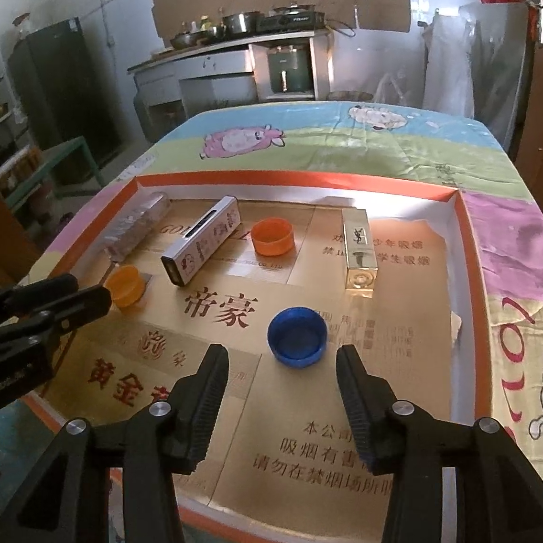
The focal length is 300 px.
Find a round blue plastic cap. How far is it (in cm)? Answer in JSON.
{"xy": [296, 331], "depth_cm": 15.2}
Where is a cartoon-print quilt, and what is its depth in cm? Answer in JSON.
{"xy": [527, 313], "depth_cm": 14.6}
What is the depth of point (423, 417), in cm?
7.1
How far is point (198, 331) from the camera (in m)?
0.168
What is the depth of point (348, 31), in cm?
131.0
